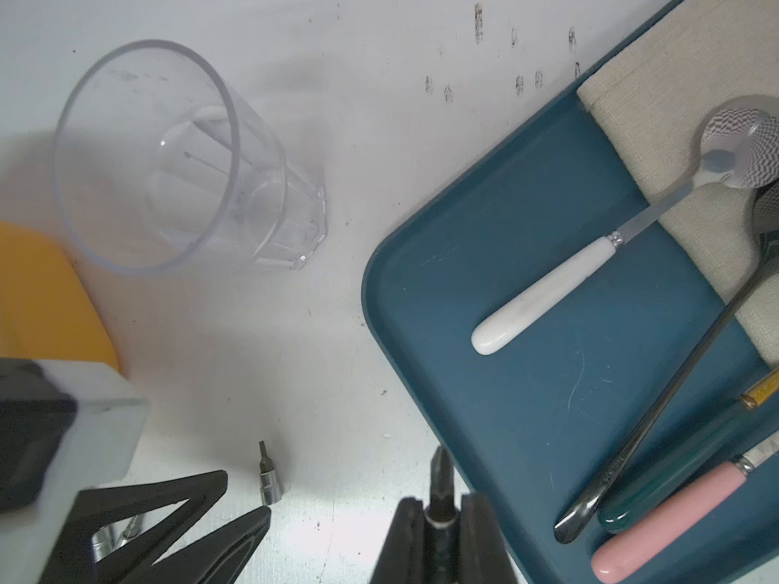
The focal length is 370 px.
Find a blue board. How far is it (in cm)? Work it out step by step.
Location: (529, 411)
Edge pixels: (469, 483), (717, 296)
Apparent size = √((717 - 469)² + (483 - 296)²) = 311 px
Physical size ≈ 15.4 cm
Depth = focal length × physical size / apparent size = 370 × 15.4 / 311 = 18.3 cm
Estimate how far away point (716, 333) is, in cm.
17.3
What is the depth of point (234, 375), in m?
0.230
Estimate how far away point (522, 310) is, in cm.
19.0
